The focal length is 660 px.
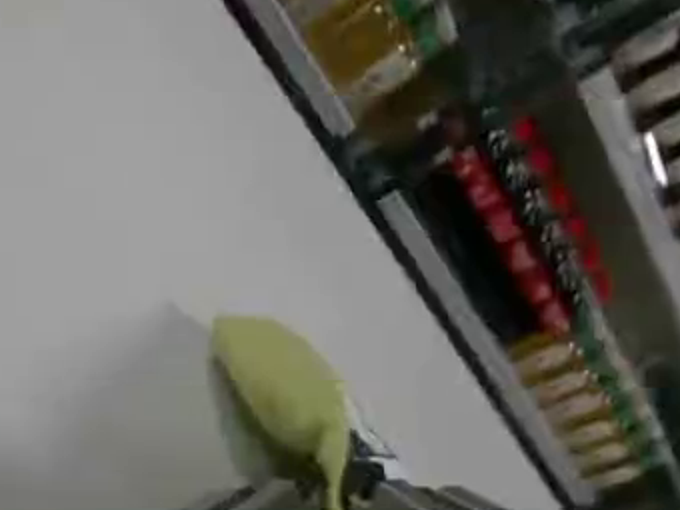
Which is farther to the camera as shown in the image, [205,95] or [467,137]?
[467,137]

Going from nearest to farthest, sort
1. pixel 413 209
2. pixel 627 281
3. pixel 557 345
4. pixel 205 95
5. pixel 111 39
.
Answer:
pixel 111 39 → pixel 205 95 → pixel 413 209 → pixel 557 345 → pixel 627 281

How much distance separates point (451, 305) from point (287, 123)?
0.765 metres

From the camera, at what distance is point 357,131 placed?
3.458 ft

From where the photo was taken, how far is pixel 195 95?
0.370 m

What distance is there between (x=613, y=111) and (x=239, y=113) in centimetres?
82.0

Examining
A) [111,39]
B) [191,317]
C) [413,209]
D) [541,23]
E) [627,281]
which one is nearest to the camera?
[191,317]

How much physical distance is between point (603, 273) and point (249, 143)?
0.990 meters

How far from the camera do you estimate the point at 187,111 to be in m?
0.352

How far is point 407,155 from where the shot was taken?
3.241 feet

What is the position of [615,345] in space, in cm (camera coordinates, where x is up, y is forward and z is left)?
(-17.4, 129.4, -52.4)

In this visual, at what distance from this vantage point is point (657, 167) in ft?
3.784

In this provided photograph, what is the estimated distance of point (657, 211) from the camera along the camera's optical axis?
1.158 m

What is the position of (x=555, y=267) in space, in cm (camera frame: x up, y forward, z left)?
(-2.3, 120.4, -37.9)

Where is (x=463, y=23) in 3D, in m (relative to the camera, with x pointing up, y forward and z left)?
(0.377, 1.130, -0.198)

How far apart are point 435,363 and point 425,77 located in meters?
0.598

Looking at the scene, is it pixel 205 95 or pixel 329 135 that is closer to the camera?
pixel 205 95

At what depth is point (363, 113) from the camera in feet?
3.490

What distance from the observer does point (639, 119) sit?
3.689ft

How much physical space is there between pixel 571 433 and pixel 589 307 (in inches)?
11.45

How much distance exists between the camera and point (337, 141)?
1.067 meters

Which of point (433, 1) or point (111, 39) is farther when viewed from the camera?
point (433, 1)

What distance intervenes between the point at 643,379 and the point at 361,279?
4.742 ft
